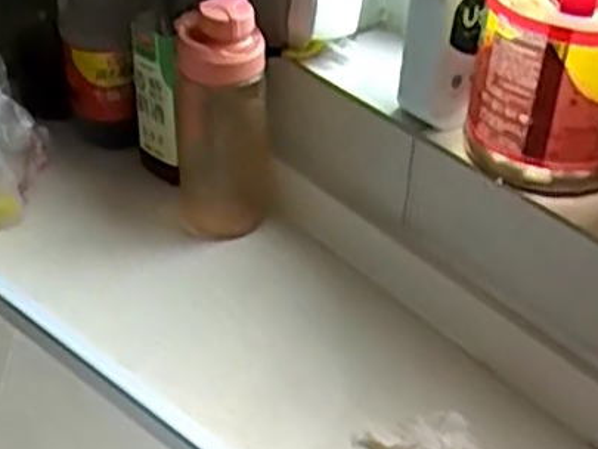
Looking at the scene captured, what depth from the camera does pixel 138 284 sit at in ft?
2.445

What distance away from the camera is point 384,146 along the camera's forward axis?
0.696 m

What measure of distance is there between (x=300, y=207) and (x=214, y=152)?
0.272 ft

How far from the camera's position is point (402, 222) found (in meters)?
0.696

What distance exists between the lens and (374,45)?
2.539 feet

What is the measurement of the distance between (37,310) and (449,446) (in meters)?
0.327

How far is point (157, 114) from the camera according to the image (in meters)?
0.827

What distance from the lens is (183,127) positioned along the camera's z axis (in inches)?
30.18

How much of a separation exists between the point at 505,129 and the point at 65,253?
393mm

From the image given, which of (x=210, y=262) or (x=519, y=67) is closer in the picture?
(x=519, y=67)

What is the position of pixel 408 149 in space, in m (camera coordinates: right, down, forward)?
(0.080, -0.055, 0.680)

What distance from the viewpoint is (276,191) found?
775 millimetres

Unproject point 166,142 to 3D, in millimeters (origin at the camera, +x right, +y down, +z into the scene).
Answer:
(-117, -72, 816)

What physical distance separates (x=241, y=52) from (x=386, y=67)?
13.2cm

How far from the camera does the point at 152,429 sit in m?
0.595

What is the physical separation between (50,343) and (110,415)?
0.091 m

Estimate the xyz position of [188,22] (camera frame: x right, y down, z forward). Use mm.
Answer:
(-88, -161, 738)

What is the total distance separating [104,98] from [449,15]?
1.286 ft

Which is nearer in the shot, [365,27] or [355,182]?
[355,182]

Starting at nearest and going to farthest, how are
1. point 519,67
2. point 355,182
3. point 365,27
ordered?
point 519,67 < point 355,182 < point 365,27

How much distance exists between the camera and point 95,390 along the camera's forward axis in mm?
636

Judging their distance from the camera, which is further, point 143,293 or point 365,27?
point 365,27

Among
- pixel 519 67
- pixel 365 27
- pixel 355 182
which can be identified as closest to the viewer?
pixel 519 67
